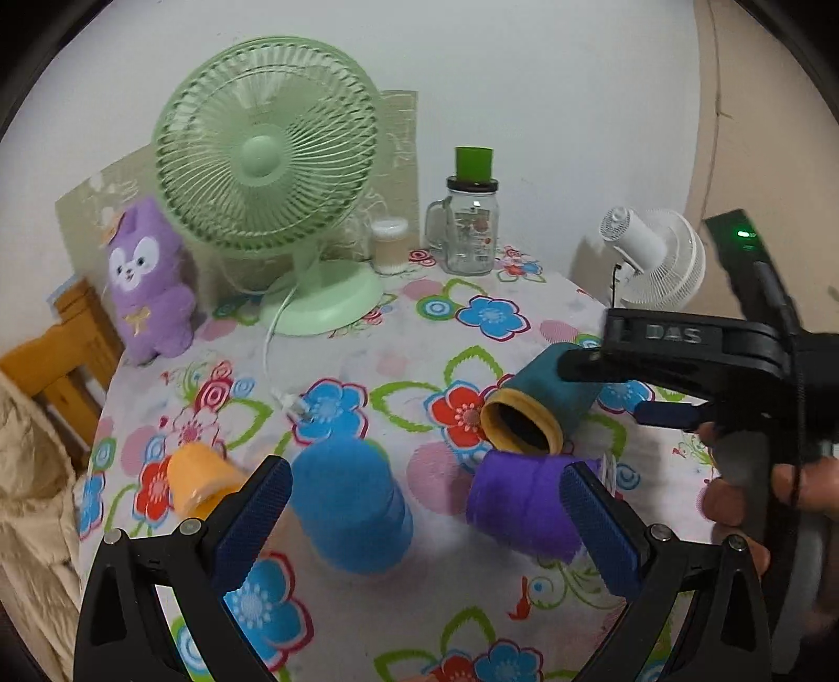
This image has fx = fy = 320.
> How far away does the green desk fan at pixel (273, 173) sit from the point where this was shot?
20.4 centimetres
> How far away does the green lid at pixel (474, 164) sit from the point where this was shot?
36.3 centimetres
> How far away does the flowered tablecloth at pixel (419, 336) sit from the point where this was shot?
35.6 centimetres
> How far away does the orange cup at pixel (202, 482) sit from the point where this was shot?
14.7 centimetres
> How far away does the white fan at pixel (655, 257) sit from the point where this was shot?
56.0 centimetres
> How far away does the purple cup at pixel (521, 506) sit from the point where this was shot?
15.9 centimetres
